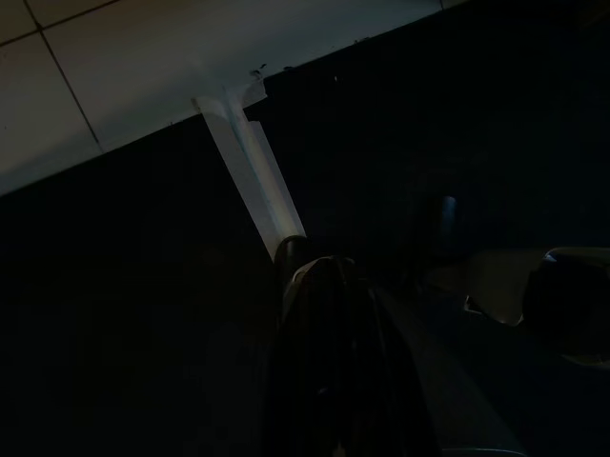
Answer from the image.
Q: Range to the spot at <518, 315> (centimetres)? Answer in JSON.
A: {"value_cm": 39.4}
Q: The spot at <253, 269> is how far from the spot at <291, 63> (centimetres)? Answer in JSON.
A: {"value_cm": 35.5}
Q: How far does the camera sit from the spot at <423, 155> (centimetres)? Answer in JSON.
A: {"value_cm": 68.3}
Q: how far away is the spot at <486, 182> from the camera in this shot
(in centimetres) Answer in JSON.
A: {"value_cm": 70.6}
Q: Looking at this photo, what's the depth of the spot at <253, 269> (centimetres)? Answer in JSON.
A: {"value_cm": 68.3}
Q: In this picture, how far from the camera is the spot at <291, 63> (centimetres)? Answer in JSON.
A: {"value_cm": 63.0}
